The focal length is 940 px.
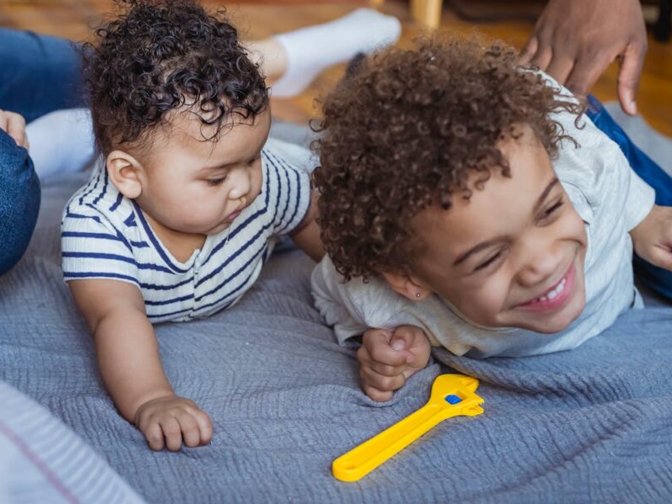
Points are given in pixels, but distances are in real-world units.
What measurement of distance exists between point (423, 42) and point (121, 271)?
35cm

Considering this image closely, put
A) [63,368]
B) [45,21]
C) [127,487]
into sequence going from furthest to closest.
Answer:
[45,21] → [63,368] → [127,487]

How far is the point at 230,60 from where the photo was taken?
34.8 inches

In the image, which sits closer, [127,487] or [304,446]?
[127,487]

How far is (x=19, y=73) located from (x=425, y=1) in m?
1.69

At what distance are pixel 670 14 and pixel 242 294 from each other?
6.66 feet

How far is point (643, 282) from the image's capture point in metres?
1.10

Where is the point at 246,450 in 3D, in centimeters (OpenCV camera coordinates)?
(-7, 16, 77)

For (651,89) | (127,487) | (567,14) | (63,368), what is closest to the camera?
(127,487)

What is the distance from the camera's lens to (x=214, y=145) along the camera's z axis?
0.86 m

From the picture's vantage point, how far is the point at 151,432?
2.50ft

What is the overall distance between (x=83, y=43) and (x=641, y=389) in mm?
646

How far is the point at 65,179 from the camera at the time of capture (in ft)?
4.36

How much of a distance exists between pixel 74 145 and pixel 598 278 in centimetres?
79

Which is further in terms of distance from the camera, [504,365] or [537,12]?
[537,12]

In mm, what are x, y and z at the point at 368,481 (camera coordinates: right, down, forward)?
(26, 183, 747)

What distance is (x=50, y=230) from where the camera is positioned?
3.85ft

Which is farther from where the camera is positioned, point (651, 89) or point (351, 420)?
point (651, 89)

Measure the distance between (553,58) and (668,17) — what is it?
1715 millimetres

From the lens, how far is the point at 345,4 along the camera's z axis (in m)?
3.10

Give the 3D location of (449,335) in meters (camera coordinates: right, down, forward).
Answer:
(0.11, 0.08, 0.90)

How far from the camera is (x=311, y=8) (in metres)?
3.02

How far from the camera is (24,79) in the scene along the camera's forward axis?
54.7 inches
